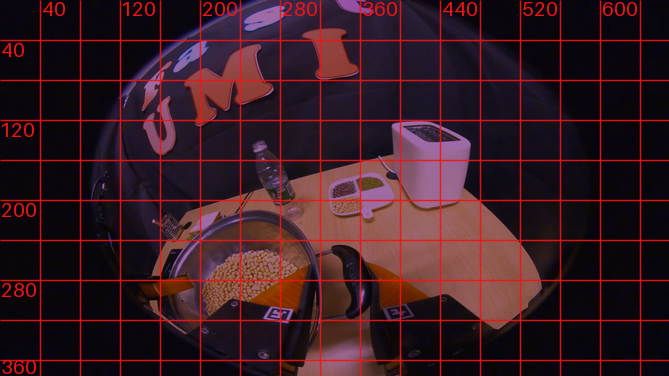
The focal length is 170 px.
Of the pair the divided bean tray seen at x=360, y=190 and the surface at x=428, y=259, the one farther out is the divided bean tray seen at x=360, y=190.
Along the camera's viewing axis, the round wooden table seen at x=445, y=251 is 232 mm out.
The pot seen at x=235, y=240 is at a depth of 215 mm.
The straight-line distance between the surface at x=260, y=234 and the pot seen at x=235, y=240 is 54 mm.
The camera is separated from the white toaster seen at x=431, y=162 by 257 mm.
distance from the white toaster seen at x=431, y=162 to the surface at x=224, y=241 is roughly 379 mm
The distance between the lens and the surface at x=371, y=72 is 433 mm.
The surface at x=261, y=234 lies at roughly 208 mm from the camera.
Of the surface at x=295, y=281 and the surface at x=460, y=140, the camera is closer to the surface at x=295, y=281.
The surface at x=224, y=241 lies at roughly 210 mm from the camera.
